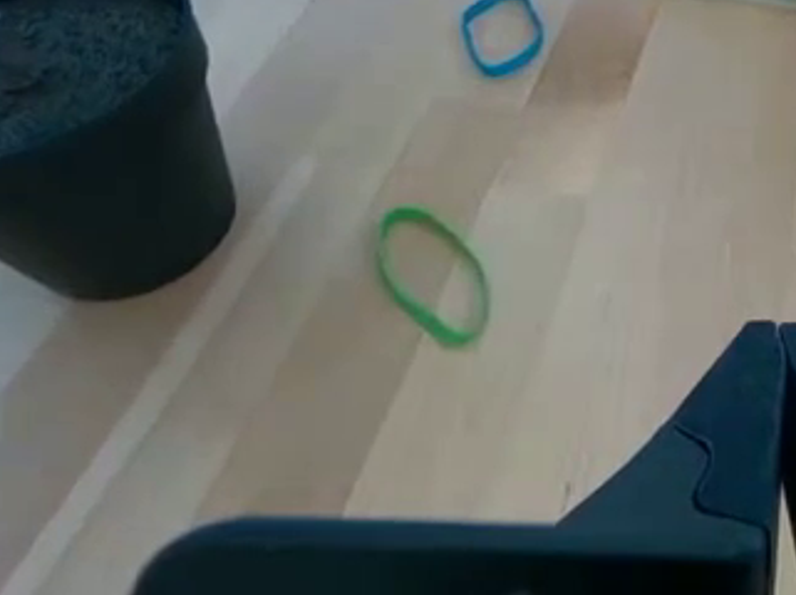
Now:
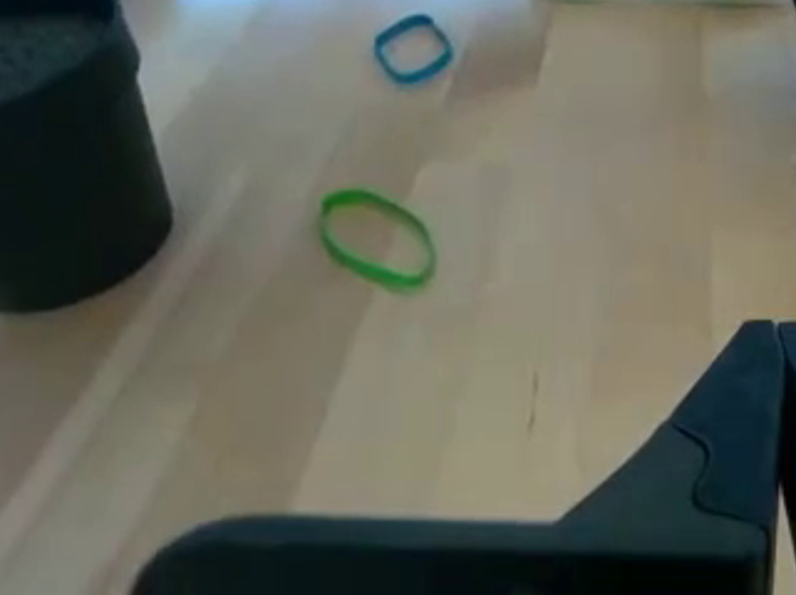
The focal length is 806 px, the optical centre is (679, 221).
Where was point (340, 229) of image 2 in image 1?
[397, 257]
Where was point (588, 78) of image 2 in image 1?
[682, 99]
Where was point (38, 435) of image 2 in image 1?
[81, 452]
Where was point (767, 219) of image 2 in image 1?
out of view
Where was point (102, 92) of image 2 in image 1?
[163, 114]
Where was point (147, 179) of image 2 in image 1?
[208, 182]
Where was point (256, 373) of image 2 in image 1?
[293, 419]
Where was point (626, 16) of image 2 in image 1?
[735, 20]
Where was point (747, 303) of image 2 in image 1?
out of view
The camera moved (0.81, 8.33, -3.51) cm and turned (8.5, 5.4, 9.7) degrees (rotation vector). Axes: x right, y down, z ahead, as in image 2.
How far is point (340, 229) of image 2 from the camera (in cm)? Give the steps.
Same point in image 1: (397, 257)
Lens distortion: small
With the camera's turn undone = (397, 257) rotated by (-8.5, -5.4, -9.7) degrees = (323, 439)
Shift in y = 439 - 229 = 210 px
Pixels from centre = 439 - 221 = 218 px
Depth = (focal length * move down - pixels from centre * move ahead) / shift = (806 * 8.33 - 218 * (-3.51)) / 210 = (6713.98 - (-765.18)) / 210 = 7479.16 / 210 = 35.6 cm
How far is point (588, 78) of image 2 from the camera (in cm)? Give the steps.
Same point in image 1: (682, 99)
Lens distortion: small
With the camera's turn undone = (682, 99) rotated by (-8.5, -5.4, -9.7) degrees = (596, 226)
Shift in y = 226 - 78 = 148 px
Pixels from centre = 226 - 221 = 5 px
Depth = (focal length * move down - pixels from centre * move ahead) / shift = (806 * 8.33 - 5 * (-3.51)) / 148 = (6713.98 - (-17.55)) / 148 = 6731.53 / 148 = 45.5 cm
